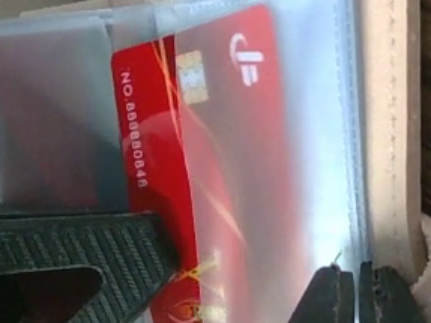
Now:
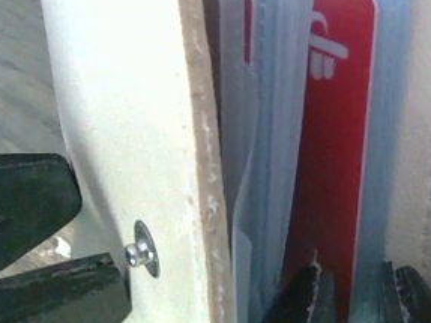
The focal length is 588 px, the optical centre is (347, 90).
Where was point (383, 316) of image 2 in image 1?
on the gripper
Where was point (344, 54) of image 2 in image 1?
moved
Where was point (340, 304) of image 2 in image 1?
moved
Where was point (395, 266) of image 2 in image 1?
on the gripper
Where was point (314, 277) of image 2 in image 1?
on the gripper
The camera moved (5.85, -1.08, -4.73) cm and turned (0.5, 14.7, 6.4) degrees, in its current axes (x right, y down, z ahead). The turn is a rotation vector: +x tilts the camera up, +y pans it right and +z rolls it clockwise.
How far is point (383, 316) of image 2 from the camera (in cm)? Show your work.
Match in image 1: it moves with the camera, so can't triangulate
Depth by eye ≈ 7.7 cm
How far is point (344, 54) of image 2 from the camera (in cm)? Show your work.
Match in image 1: it moved, so can't triangulate
Depth by eye ≈ 9.1 cm
